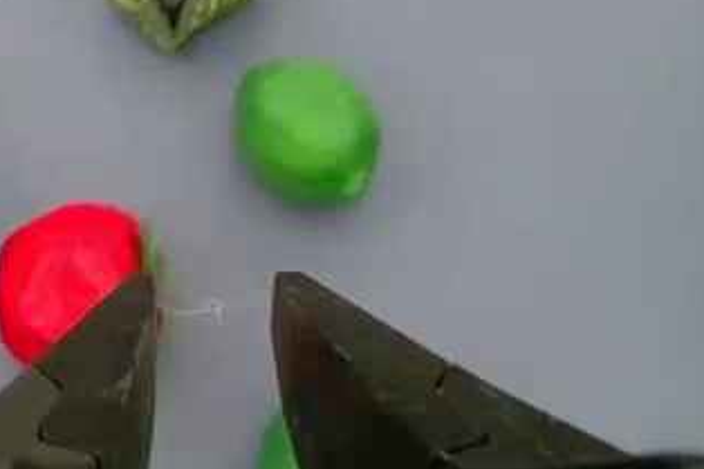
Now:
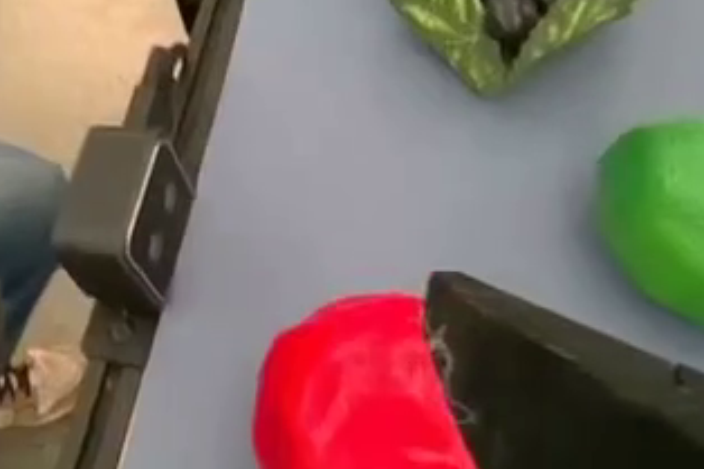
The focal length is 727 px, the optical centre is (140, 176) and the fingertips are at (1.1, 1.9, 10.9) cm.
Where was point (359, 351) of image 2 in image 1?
[50, 240]
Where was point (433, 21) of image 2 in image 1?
[128, 2]
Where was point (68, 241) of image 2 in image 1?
out of view
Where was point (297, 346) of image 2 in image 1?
[14, 244]
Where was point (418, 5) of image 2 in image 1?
out of view
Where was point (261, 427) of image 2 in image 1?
out of view
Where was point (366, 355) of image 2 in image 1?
[54, 242]
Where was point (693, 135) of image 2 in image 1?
[277, 72]
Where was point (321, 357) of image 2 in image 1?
[27, 248]
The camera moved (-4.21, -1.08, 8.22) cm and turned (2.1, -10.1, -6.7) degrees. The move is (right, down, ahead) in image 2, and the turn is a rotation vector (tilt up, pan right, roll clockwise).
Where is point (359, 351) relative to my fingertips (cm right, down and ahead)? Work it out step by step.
Match in image 1: (50, 240)
Lens distortion: small
Corrected for the turn = (50, 240) rotated by (-2.1, 10.1, 6.7) degrees = (170, 263)
Disparity in x = 170 - 359 = -189 px
Pixels from centre = 170 - 140 = 30 px
Depth = (focal length * move right - pixels from centre * move ahead) / disparity = (727 * (-4.21) - 30 * 8.22) / (-189) = (-3060.67 - 246.6) / (-189) = -3307.27 / (-189) = 17.5 cm
Right of the camera = (x - centre x) * depth / focal length = (359 - 140) * 17.5 / 727 = 5.3 cm
Down from the camera = (y - centre y) * depth / focal length = (351 - 176) * 17.5 / 727 = 4.2 cm
From the fingertips = (right, down, depth) - fingertips = (5.3, 4.2, 17.5) - (1.1, 1.9, 10.9) = (4.2, 2.3, 6.6) cm
Between the fingers? no
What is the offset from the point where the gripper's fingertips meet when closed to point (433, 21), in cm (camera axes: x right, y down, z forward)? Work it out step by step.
Match in image 1: (128, 2)
Lens distortion: small
Corrected for the turn = (128, 2) rotated by (-2.1, 10.1, 6.7) degrees = (276, 35)
Disparity in x = 276 - 433 = -157 px
Pixels from centre = 276 - 140 = 136 px
Depth = (focal length * move right - pixels from centre * move ahead) / disparity = (727 * (-4.21) - 136 * 8.22) / (-157) = (-3060.67 - 1117.92) / (-157) = -4178.59 / (-157) = 26.6 cm
Right of the camera = (x - centre x) * depth / focal length = (433 - 140) * 26.6 / 727 = 10.7 cm
Down from the camera = (y - centre y) * depth / focal length = (21 - 176) * 26.6 / 727 = -5.7 cm
From the fingertips = (right, down, depth) - fingertips = (10.7, -5.7, 26.6) - (1.1, 1.9, 10.9) = (9.6, -7.6, 15.7) cm
Between the fingers? no
